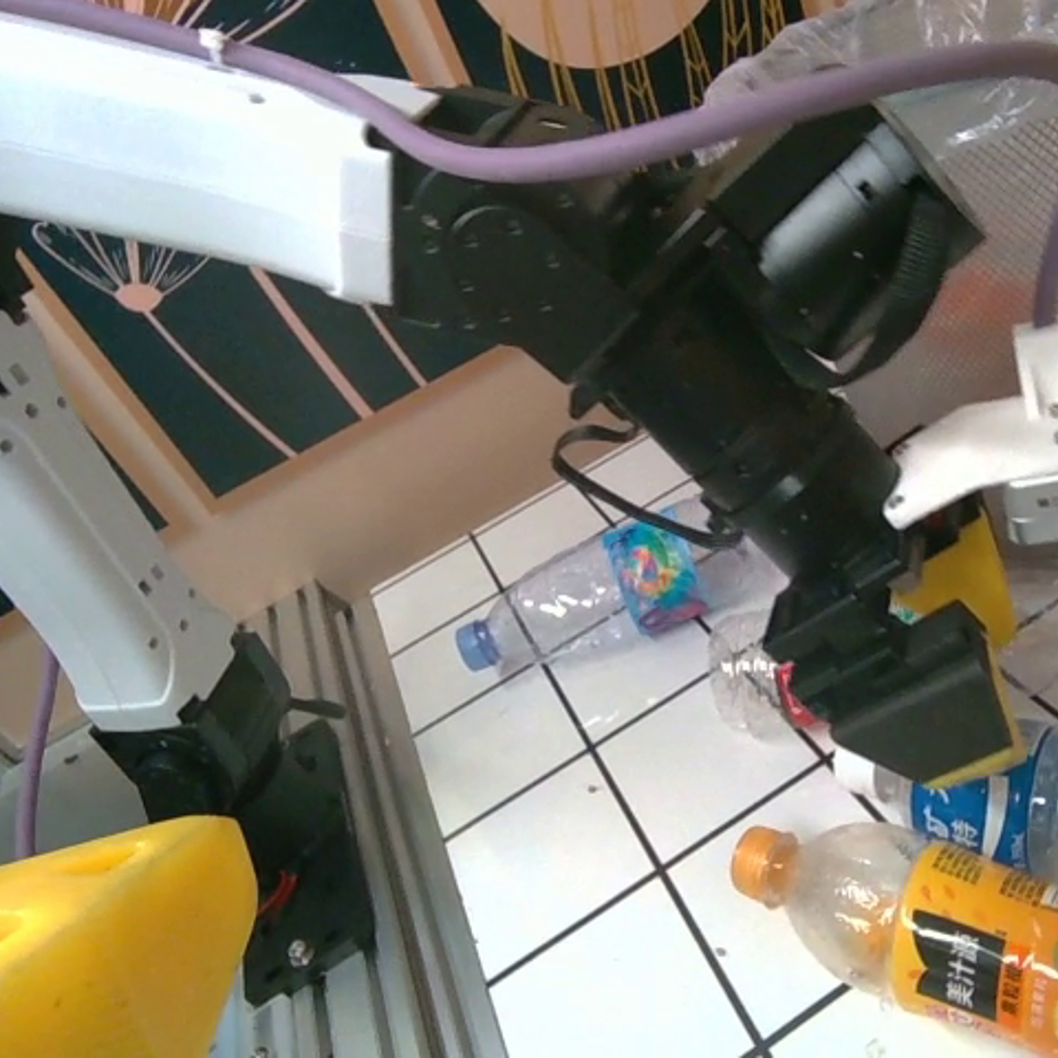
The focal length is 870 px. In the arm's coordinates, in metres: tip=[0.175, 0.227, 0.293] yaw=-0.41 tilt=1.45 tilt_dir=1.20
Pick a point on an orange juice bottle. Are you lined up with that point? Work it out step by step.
Orange juice bottle: at (992, 948)
Where the gripper would land, going straight down: below the image
Offset right in the image ≈ 0.039 m
Offset up in the image ≈ 0.106 m
Image right, in the arm's axes = (cos(yaw), sin(yaw)) = (cos(-0.41), sin(-0.41)) = (0.917, -0.399)
Image up, in the arm's axes = (-sin(yaw), cos(yaw)) = (0.399, 0.917)
Move = offset right · image right + offset up · image up = 0.039 · (0.917, -0.399) + 0.106 · (0.399, 0.917) = (0.078, 0.082) m
Goal = tip + move = (0.175, 0.227) + (0.078, 0.082) = (0.253, 0.309) m
Distance to move = √(0.078² + 0.082²) = 0.113 m
Lined up (within 0.02 m)? 0.113 ≥ 0.02, so no
